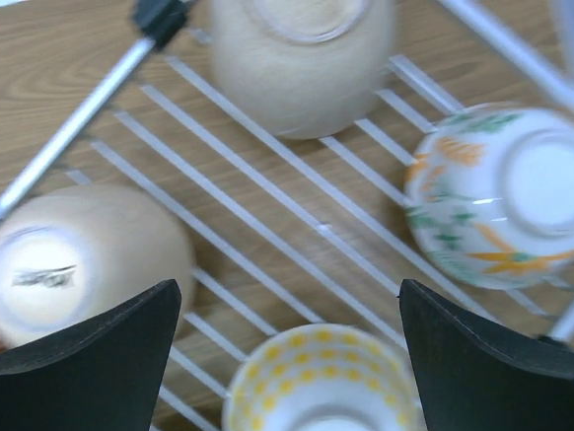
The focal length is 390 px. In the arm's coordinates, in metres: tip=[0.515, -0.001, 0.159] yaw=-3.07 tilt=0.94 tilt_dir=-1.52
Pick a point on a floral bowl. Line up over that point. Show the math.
Floral bowl: at (508, 196)
Going straight down, the gripper lands at: (288, 278)
Error right in the picture ≈ 0.113 m
Error up in the picture ≈ 0.043 m
Picture right, in the arm's axes = (cos(yaw), sin(yaw)) = (cos(-3.07), sin(-3.07)) = (-0.997, -0.072)
Picture up, in the arm's axes = (-sin(yaw), cos(yaw)) = (0.072, -0.997)
Move = error right × picture right + error up × picture up = 0.113 × (-0.997, -0.072) + 0.043 × (0.072, -0.997) = (-0.110, -0.051) m
Goal = tip + move = (0.515, -0.001) + (-0.110, -0.051) = (0.405, -0.052) m
Distance to move = √((-0.110)² + (-0.051)²) = 0.121 m
Already lined up (within 0.02 m)? 0.121 ≥ 0.02, so no
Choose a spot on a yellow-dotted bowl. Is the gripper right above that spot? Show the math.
Yellow-dotted bowl: at (321, 414)
Going straight down, the gripper lands at: (288, 278)
Error right in the picture ≈ 0.016 m
Error up in the picture ≈ -0.065 m
Picture right, in the arm's axes = (cos(yaw), sin(yaw)) = (cos(-3.07), sin(-3.07)) = (-0.997, -0.072)
Picture up, in the arm's axes = (-sin(yaw), cos(yaw)) = (0.072, -0.997)
Move = error right × picture right + error up × picture up = 0.016 × (-0.997, -0.072) + (-0.065) × (0.072, -0.997) = (-0.021, 0.064) m
Goal = tip + move = (0.515, -0.001) + (-0.021, 0.064) = (0.494, 0.063) m
Distance to move = √((-0.021)² + 0.064²) = 0.067 m
Lined up (within 0.02 m)? 0.067 ≥ 0.02, so no
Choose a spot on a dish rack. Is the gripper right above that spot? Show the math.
Dish rack: at (281, 212)
Going straight down, the gripper lands at: (288, 278)
Error right in the picture ≈ -0.005 m
Error up in the picture ≈ 0.048 m
Picture right, in the arm's axes = (cos(yaw), sin(yaw)) = (cos(-3.07), sin(-3.07)) = (-0.997, -0.072)
Picture up, in the arm's axes = (-sin(yaw), cos(yaw)) = (0.072, -0.997)
Move = error right × picture right + error up × picture up = -0.005 × (-0.997, -0.072) + 0.048 × (0.072, -0.997) = (0.008, -0.047) m
Goal = tip + move = (0.515, -0.001) + (0.008, -0.047) = (0.523, -0.048) m
Distance to move = √(0.008² + (-0.047)²) = 0.048 m
Lined up (within 0.02 m)? 0.048 ≥ 0.02, so no
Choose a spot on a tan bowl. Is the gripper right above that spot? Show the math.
Tan bowl: at (301, 59)
Going straight down, the gripper lands at: (288, 278)
Error right in the picture ≈ 0.007 m
Error up in the picture ≈ 0.110 m
Picture right, in the arm's axes = (cos(yaw), sin(yaw)) = (cos(-3.07), sin(-3.07)) = (-0.997, -0.072)
Picture up, in the arm's axes = (-sin(yaw), cos(yaw)) = (0.072, -0.997)
Move = error right × picture right + error up × picture up = 0.007 × (-0.997, -0.072) + 0.110 × (0.072, -0.997) = (0.001, -0.110) m
Goal = tip + move = (0.515, -0.001) + (0.001, -0.110) = (0.516, -0.111) m
Distance to move = √(0.001² + (-0.110)²) = 0.110 m
Lined up (within 0.02 m)? 0.110 ≥ 0.02, so no
